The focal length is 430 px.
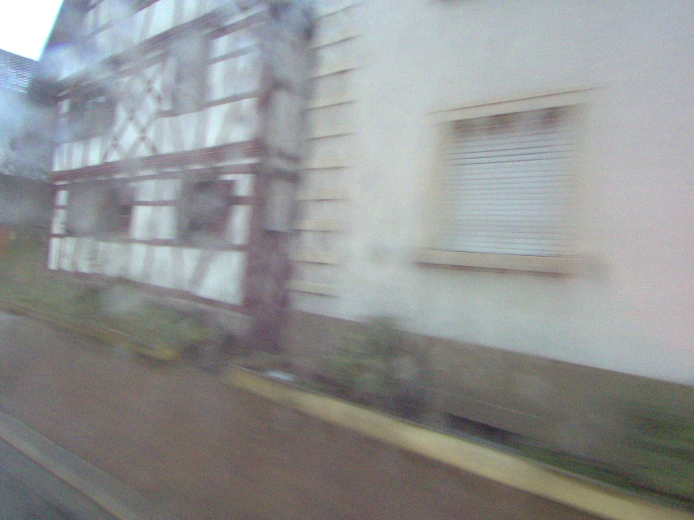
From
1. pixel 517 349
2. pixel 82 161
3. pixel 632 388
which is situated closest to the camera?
pixel 632 388

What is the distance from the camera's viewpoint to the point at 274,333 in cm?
599

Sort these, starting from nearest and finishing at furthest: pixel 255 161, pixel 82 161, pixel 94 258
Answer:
1. pixel 255 161
2. pixel 94 258
3. pixel 82 161

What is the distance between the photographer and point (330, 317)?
16.7 feet

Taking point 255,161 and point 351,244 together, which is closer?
point 351,244

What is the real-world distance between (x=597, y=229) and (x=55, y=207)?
1204 centimetres

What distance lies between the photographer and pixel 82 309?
682 centimetres

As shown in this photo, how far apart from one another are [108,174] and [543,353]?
9.01 m

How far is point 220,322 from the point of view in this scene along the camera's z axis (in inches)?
256

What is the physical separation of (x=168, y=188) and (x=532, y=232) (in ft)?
20.7

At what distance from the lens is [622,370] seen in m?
3.43

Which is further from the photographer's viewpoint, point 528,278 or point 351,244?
point 351,244

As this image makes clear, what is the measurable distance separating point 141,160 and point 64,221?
154 inches

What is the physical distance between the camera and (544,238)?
398cm

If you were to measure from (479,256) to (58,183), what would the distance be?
433 inches

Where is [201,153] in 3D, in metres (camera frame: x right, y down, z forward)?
(-2.44, -1.72, 7.10)

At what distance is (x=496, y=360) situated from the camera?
155 inches

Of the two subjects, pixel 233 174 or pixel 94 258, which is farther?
pixel 94 258

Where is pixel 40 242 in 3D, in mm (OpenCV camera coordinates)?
(-8288, -473, 11225)

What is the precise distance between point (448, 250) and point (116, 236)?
6999 mm

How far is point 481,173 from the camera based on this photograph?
437 cm

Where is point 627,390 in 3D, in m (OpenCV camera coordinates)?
(2.11, 0.95, 3.30)

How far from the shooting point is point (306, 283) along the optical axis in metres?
5.33
